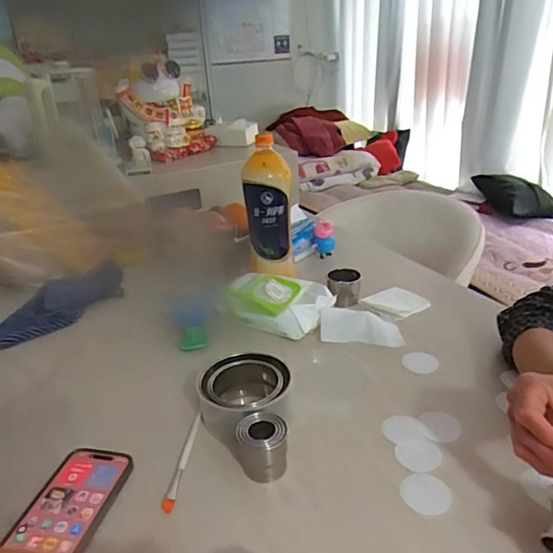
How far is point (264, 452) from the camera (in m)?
0.495
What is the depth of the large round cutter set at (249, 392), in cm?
59.4
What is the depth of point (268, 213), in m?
0.816
